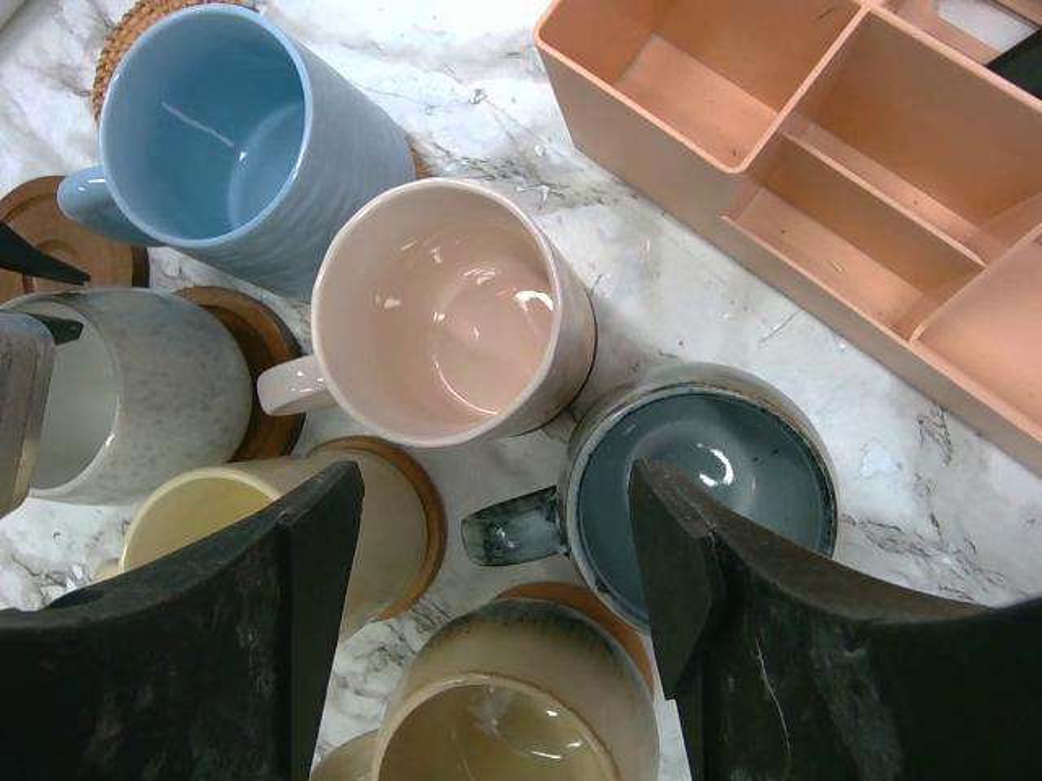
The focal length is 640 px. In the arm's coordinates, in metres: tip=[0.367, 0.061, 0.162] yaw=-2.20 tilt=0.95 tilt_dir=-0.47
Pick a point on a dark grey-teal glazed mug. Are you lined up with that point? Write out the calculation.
Dark grey-teal glazed mug: at (710, 422)
Where the gripper would land, going straight down: (574, 449)
Error right in the picture ≈ 0.060 m
Error up in the picture ≈ 0.011 m
Picture right, in the arm's axes = (cos(yaw), sin(yaw)) = (cos(-2.20), sin(-2.20)) = (-0.589, -0.808)
Picture up, in the arm's axes = (-sin(yaw), cos(yaw)) = (0.808, -0.589)
Move = error right × picture right + error up × picture up = 0.060 × (-0.589, -0.808) + 0.011 × (0.808, -0.589) = (-0.026, -0.055) m
Target = tip + move = (0.367, 0.061) + (-0.026, -0.055) = (0.341, 0.006) m
Distance to move = √((-0.026)² + (-0.055)²) = 0.061 m
Lined up (within 0.02 m)? 0.061 ≥ 0.02, so no
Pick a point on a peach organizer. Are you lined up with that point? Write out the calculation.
Peach organizer: at (837, 139)
Where the gripper would land, going straight down: (574, 449)
Error right in the picture ≈ 0.112 m
Error up in the picture ≈ 0.126 m
Picture right, in the arm's axes = (cos(yaw), sin(yaw)) = (cos(-2.20), sin(-2.20)) = (-0.589, -0.808)
Picture up, in the arm's axes = (-sin(yaw), cos(yaw)) = (0.808, -0.589)
Move = error right × picture right + error up × picture up = 0.112 × (-0.589, -0.808) + 0.126 × (0.808, -0.589) = (0.036, -0.165) m
Target = tip + move = (0.367, 0.061) + (0.036, -0.165) = (0.403, -0.104) m
Distance to move = √(0.036² + (-0.165)²) = 0.169 m
Lined up (within 0.02 m)? 0.169 ≥ 0.02, so no
